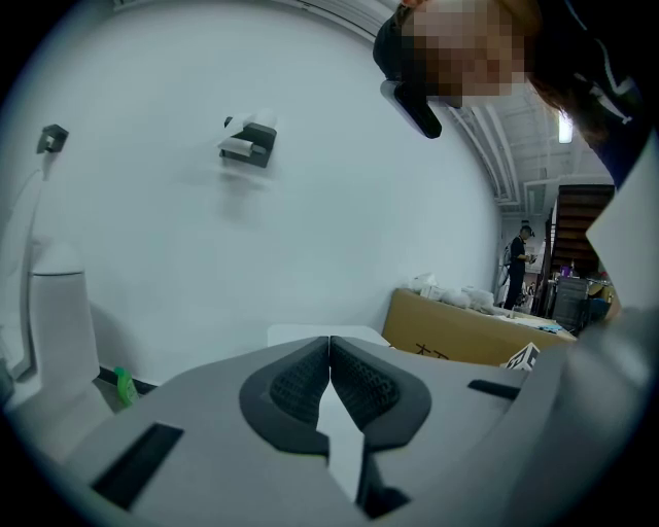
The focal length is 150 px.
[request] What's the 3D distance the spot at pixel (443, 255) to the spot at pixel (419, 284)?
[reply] 45.9 cm
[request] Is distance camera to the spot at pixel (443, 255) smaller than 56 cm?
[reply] no
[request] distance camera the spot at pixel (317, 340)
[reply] 10.1 cm
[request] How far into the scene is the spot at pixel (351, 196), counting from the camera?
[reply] 65.8 cm
